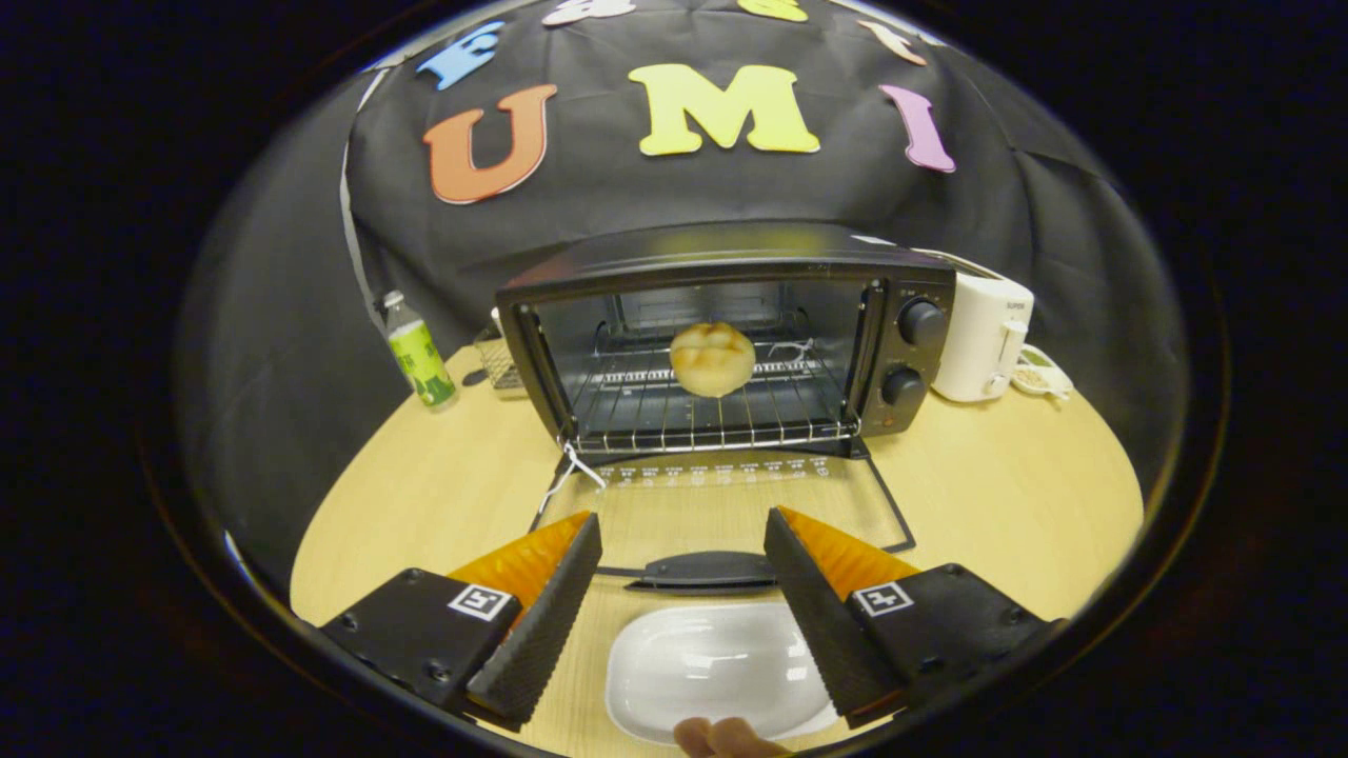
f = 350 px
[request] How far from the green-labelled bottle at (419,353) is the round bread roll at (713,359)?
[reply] 15.2 in
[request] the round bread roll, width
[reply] 2.5 in
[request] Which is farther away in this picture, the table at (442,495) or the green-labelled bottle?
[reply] The green-labelled bottle
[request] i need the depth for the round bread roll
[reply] 9.7 in
